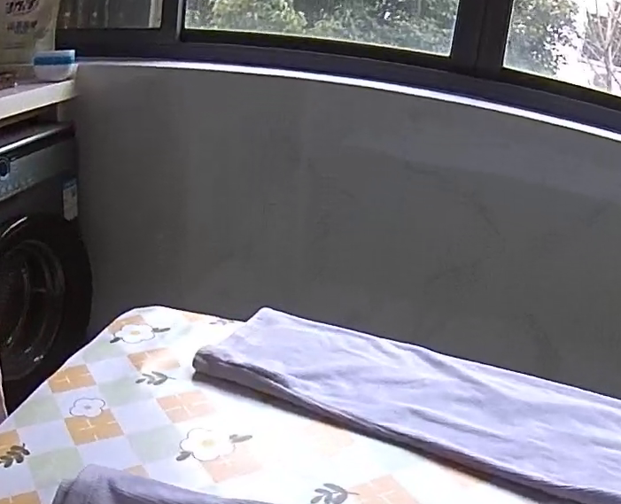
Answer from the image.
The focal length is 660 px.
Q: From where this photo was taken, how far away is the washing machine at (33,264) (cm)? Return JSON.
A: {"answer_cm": 148.8}
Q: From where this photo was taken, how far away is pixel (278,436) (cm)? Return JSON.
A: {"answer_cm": 68.0}
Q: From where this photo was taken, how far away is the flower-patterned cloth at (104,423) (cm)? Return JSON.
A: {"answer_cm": 67.1}
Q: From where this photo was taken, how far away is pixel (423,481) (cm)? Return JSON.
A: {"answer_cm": 62.4}
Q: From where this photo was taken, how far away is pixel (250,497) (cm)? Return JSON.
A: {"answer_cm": 58.6}
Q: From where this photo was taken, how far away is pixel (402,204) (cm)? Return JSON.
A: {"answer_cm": 141.7}
